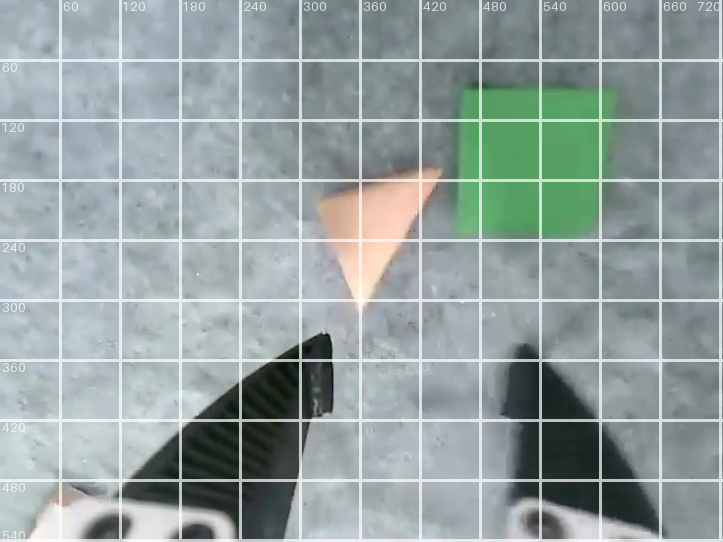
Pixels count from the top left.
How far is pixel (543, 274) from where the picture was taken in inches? 5.8 inches
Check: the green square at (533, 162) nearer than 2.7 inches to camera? No
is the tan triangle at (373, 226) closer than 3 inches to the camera No
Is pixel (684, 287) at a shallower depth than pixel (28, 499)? Yes
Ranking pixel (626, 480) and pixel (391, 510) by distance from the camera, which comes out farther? Pixel (391, 510)
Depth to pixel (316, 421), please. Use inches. 6.9 inches
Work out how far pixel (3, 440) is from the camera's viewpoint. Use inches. 7.4 inches
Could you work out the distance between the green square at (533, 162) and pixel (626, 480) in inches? 3.0 inches
